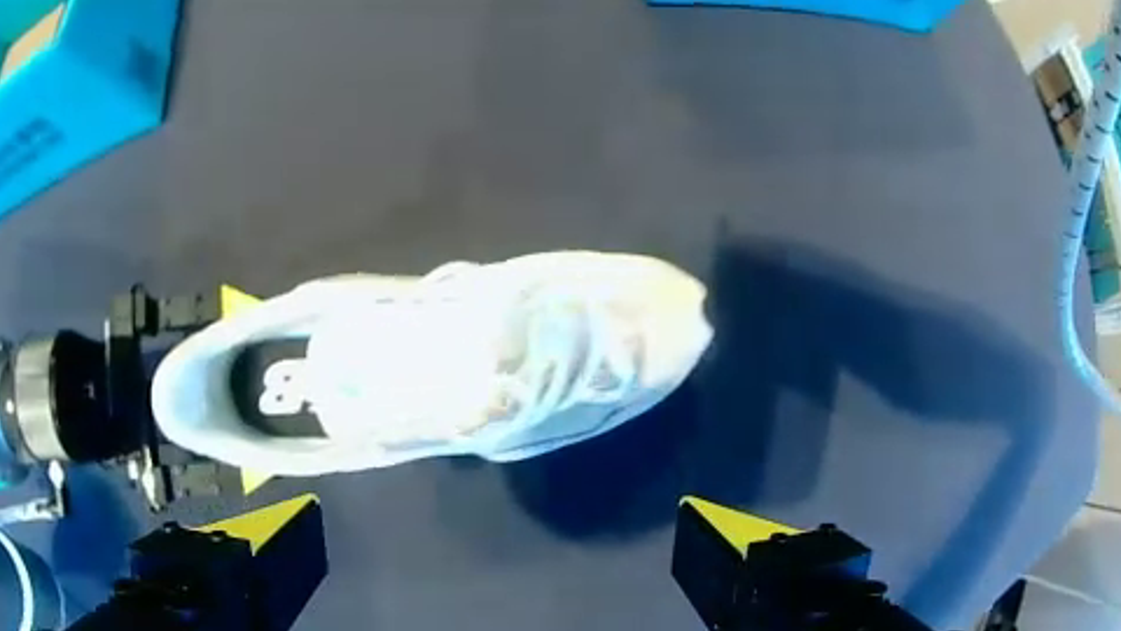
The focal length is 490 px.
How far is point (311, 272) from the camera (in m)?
0.30
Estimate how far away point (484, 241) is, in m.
0.30
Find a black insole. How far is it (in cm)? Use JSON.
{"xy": [265, 396], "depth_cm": 25.5}
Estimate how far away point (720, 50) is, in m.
0.31
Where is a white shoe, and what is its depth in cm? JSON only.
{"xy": [519, 358], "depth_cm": 20.5}
